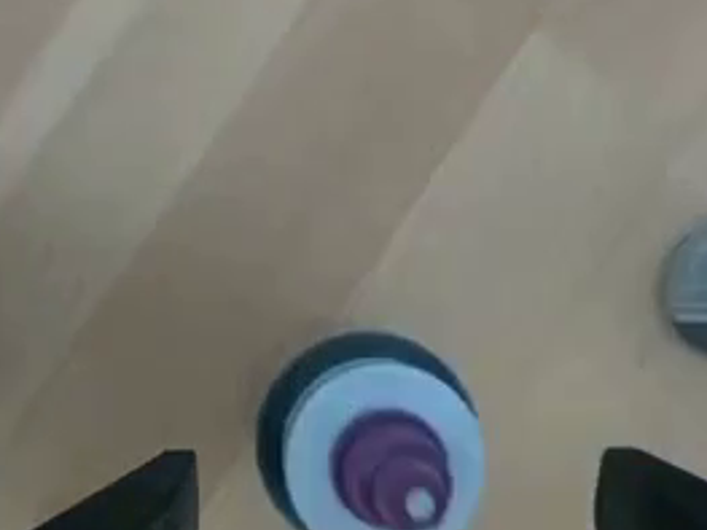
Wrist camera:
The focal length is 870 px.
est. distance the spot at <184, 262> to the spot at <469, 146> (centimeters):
7
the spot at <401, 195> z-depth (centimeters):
21
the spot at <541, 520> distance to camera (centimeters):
21
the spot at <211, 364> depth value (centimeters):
21
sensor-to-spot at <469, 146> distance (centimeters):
22
